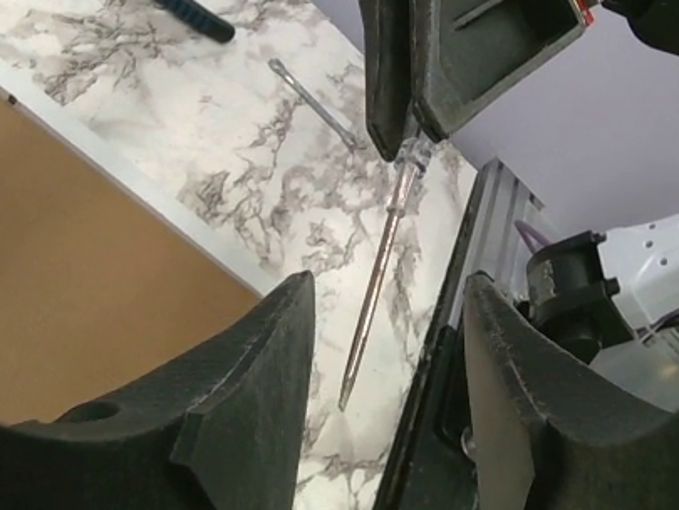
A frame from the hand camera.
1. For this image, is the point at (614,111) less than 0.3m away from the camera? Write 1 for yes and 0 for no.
0
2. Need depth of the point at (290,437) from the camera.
0.120m.
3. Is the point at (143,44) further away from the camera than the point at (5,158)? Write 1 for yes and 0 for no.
1
